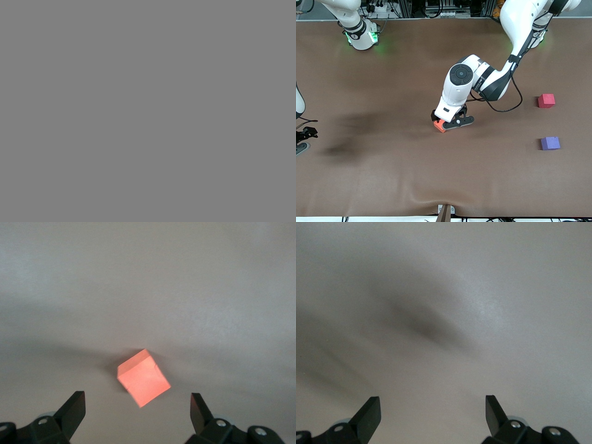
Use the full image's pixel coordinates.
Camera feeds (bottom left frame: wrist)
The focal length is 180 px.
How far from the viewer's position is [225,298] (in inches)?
13.26

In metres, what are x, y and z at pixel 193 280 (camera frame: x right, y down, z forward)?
(0.079, -0.099, 0.324)

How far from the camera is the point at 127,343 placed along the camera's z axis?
12.60 inches

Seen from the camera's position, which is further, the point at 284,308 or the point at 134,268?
the point at 284,308

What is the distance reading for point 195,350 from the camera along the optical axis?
340 mm

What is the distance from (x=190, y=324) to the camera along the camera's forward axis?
0.333 m

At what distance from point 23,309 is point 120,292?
6.34 inches

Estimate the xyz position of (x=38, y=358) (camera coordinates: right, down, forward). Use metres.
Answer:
(-0.188, 0.040, 0.302)

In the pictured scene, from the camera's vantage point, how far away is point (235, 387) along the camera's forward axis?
1.184 ft

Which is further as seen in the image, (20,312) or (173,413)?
(173,413)

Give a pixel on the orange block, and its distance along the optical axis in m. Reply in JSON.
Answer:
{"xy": [143, 377], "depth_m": 0.271}

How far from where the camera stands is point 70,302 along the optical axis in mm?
299

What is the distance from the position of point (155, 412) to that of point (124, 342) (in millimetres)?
148

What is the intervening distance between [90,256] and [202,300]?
21.0cm

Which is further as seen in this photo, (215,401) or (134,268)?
(215,401)

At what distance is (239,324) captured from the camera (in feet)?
1.137

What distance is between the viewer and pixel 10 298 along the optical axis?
286 millimetres

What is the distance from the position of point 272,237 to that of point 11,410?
22.29 inches
